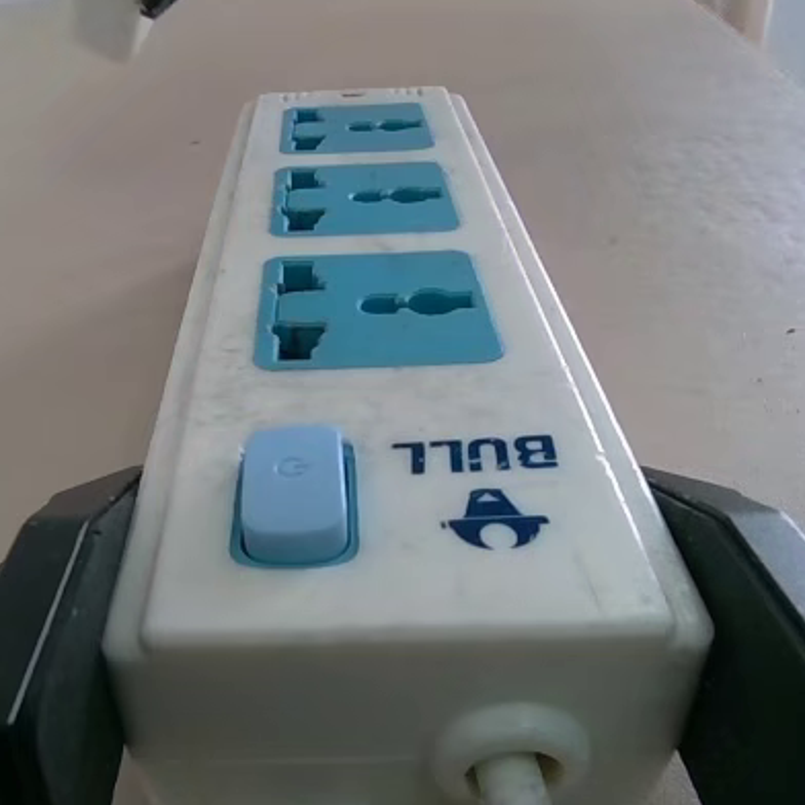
Which is narrower in reality: the switch seen at (296,497) or the power strip seen at (401,573)?
a. the switch
b. the power strip
a.
Measured from the camera's view, what's the offset of the switch seen at (296,497) from the power strip seen at (401,573) in left/right, up/down and forward/back?
Left: 10 millimeters, up: 7 millimeters, forward: 4 millimeters
